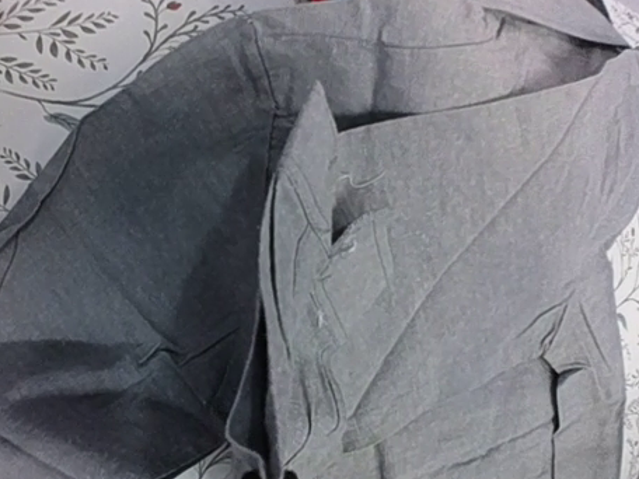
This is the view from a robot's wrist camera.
3D dist the point at (213, 97) to the point at (335, 341): 5.0 in
true distance the point at (94, 377) to the point at (323, 126): 5.8 in
Euclidean distance the point at (587, 140) to the point at (618, 381): 8.5 in
the point at (618, 381) range from camera: 13.3 in
